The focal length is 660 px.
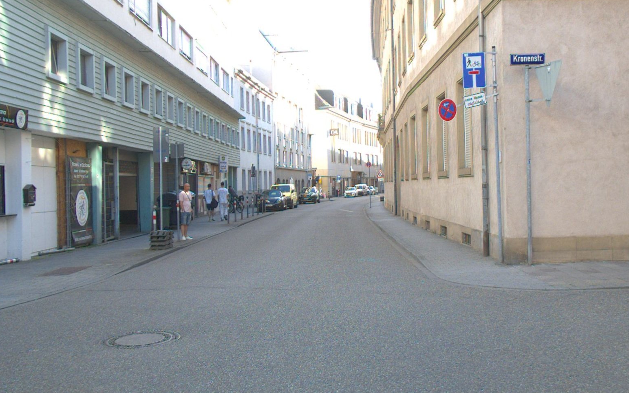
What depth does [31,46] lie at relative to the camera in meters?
15.7

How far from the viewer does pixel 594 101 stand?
1204 centimetres

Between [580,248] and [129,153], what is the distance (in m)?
17.9

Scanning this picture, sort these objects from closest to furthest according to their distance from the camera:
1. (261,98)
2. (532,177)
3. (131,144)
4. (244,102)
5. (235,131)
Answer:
1. (532,177)
2. (131,144)
3. (235,131)
4. (244,102)
5. (261,98)

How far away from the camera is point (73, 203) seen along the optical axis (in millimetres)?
18978

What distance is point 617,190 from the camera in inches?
477

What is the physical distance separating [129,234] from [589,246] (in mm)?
18381

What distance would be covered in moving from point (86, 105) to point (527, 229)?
12862 millimetres

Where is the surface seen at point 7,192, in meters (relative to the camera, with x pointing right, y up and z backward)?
(-7.14, 0.10, -15.63)

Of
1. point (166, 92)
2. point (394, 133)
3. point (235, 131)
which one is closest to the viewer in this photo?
point (166, 92)

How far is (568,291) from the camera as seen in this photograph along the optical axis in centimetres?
904

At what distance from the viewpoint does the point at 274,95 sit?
210 ft

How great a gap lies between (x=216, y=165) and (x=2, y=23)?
26.0 metres

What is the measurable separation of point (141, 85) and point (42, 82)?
7.94 metres

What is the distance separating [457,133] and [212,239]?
8870mm

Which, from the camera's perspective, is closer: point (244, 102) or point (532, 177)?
point (532, 177)

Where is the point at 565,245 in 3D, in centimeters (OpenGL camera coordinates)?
(467, -87, -1208)

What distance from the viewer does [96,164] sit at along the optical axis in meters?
20.4

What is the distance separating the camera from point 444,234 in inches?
742

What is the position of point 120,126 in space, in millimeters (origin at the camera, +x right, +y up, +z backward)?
(-6350, 2202, -21864)

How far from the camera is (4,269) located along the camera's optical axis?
47.2 ft

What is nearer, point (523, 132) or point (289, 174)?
point (523, 132)

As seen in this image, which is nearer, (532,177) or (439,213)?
(532,177)
